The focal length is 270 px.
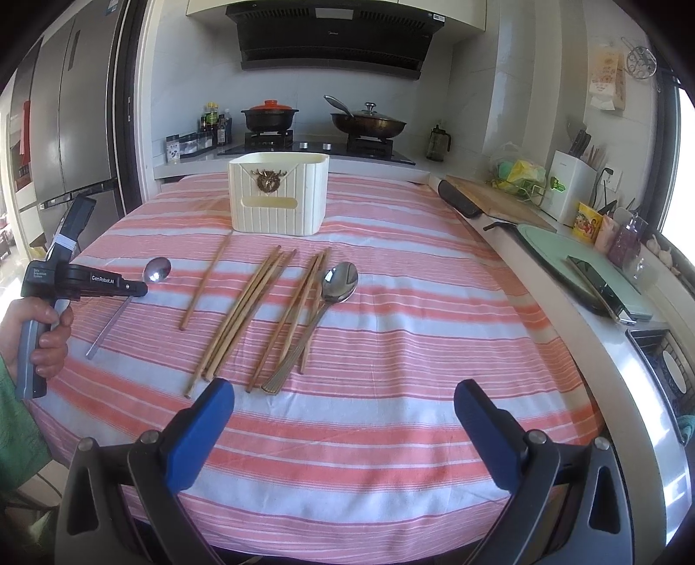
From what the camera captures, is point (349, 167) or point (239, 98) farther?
point (239, 98)

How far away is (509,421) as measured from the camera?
0.245ft

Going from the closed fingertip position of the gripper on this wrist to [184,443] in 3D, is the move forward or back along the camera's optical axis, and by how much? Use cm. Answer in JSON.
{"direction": "back", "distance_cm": 6.2}

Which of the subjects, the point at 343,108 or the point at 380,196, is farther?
the point at 343,108

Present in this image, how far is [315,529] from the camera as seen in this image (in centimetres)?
12.9

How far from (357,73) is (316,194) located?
1.141 metres

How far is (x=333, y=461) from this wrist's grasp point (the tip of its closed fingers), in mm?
86

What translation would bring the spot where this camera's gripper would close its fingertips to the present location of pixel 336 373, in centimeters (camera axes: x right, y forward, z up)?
(-0.7, 10.4, -2.8)

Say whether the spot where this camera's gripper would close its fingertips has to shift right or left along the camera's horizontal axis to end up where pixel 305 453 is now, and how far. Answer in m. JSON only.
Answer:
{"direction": "left", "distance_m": 0.028}

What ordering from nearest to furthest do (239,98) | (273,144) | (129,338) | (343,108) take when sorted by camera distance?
(129,338) → (343,108) → (273,144) → (239,98)

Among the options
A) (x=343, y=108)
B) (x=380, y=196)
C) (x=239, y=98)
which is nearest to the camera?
(x=380, y=196)

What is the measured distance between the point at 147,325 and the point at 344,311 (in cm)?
23.3

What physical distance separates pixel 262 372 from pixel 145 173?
0.965 meters

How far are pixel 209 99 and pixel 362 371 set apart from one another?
60.46 inches

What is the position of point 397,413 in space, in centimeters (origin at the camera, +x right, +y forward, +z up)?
(4.4, 20.2, -9.2)

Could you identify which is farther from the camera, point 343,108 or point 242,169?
point 343,108

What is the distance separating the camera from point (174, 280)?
31.3cm

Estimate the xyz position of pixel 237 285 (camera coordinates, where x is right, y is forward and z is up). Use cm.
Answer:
(-13.2, 31.6, 1.9)

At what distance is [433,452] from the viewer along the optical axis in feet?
0.572

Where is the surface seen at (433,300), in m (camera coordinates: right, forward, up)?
(0.116, 0.331, 0.001)

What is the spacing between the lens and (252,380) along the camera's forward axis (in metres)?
0.213

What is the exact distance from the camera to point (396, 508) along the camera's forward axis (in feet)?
0.468

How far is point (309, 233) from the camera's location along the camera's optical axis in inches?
17.20

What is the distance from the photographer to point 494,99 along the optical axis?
671mm

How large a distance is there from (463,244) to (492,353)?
289mm

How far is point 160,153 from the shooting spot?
2.466 feet

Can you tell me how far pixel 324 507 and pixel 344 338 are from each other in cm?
16.4
